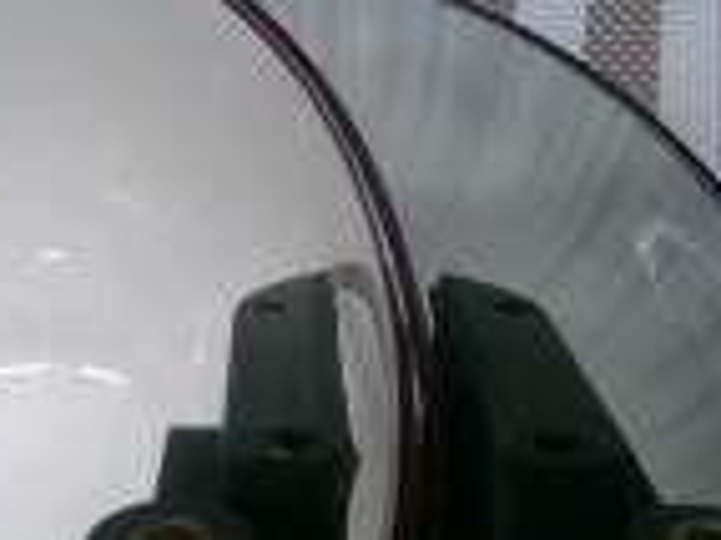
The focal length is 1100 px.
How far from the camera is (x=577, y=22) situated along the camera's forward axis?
179mm

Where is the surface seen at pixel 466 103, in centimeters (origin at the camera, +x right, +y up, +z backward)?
(1.3, 2.2, -14.6)

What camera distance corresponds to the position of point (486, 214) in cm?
14.6

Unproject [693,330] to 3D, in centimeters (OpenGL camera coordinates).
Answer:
(3.7, -0.7, -12.5)

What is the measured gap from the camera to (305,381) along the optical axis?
0.082 meters

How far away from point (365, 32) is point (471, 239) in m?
0.032

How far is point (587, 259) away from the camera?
0.437ft

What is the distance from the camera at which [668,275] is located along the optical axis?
128 millimetres

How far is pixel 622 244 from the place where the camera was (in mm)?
133

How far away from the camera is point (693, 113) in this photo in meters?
0.167

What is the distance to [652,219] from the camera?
129mm

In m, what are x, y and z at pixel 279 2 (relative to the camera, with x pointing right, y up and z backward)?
(-0.012, 0.037, -0.155)

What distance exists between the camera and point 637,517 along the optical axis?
7.5cm
